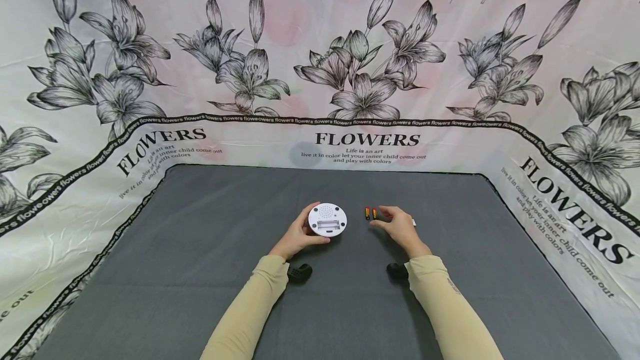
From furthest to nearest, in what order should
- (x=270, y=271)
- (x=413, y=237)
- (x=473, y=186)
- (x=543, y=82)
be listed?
(x=473, y=186) → (x=543, y=82) → (x=413, y=237) → (x=270, y=271)

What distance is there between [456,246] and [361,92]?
479 mm

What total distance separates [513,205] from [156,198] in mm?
996

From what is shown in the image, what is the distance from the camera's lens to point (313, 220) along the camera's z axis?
0.558 m

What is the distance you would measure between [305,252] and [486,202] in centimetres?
55.1

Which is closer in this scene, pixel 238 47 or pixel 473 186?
pixel 238 47

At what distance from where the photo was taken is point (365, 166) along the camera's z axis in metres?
0.792

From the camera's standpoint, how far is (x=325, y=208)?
0.575 m

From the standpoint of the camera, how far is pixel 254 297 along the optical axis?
16.34 inches

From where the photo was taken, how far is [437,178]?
2.591ft

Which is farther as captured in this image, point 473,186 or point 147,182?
point 473,186

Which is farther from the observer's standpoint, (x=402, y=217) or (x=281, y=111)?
(x=281, y=111)

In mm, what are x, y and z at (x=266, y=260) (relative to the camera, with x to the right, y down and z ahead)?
(-97, 176, 483)

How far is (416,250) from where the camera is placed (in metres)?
0.486

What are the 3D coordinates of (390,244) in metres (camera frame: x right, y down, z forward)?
(0.182, 0.170, 0.582)

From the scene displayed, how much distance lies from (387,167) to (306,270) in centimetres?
45.6

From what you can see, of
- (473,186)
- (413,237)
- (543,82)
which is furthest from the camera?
(473,186)

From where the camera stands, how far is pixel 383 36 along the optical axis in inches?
20.74

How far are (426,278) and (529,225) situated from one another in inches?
15.83

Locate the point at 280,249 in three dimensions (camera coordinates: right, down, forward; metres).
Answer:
(-0.072, 0.159, 0.506)

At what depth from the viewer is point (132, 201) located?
24.17 inches

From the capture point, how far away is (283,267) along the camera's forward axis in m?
0.488

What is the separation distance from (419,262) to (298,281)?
244 millimetres
